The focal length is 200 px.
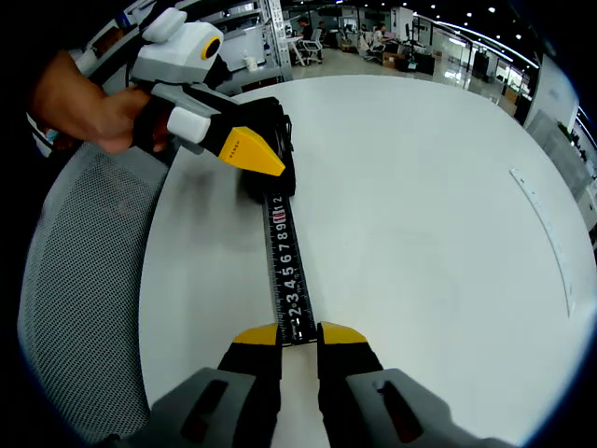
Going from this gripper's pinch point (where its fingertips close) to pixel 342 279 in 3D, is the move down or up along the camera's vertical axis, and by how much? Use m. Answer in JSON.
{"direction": "up", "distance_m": 0.025}

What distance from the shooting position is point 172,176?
25.2cm

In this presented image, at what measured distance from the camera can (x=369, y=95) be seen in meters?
0.32

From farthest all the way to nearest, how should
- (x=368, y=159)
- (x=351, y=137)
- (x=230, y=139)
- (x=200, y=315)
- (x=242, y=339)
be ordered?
(x=351, y=137) > (x=368, y=159) > (x=200, y=315) > (x=230, y=139) > (x=242, y=339)

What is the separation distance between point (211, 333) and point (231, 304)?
32 mm

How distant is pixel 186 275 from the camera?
164 millimetres

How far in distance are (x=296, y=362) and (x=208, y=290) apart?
0.311 feet

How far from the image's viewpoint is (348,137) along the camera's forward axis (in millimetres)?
240

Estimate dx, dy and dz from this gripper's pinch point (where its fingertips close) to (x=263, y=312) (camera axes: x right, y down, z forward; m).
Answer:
(-0.033, 0.000, 0.015)

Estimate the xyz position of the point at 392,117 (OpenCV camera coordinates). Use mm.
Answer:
(153, -193, 267)

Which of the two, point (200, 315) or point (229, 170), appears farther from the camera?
point (229, 170)

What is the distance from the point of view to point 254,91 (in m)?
0.40

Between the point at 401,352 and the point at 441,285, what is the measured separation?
0.07 meters

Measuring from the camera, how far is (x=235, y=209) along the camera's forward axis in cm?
19.7

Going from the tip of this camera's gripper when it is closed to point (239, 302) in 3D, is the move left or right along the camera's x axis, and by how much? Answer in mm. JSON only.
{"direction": "left", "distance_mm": 54}

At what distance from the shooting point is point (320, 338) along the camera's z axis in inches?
3.61

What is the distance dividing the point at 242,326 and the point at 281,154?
14.1 cm

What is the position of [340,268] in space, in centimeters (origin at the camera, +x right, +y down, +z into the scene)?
(3.1, 2.9, 15.2)

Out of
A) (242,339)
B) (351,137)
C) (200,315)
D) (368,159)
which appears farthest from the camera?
(351,137)

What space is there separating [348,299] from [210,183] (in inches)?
8.12

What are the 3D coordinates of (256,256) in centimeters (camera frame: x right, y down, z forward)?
(-3.9, 2.1, 16.7)

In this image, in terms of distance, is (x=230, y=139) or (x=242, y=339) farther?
(x=230, y=139)

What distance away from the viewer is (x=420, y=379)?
96mm

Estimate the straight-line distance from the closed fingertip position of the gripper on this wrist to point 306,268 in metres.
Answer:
0.04

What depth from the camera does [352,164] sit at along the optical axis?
21.1 centimetres

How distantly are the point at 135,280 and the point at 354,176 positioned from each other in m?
0.29

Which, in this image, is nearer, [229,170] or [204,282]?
[204,282]
